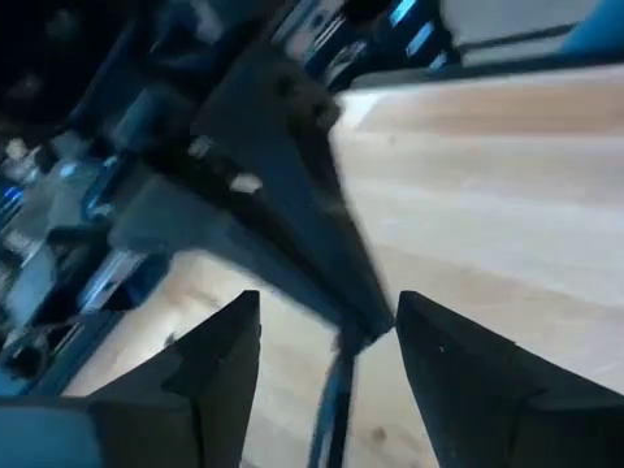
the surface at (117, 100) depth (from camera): 13 cm
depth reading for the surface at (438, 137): 27 cm
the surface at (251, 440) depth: 21 cm
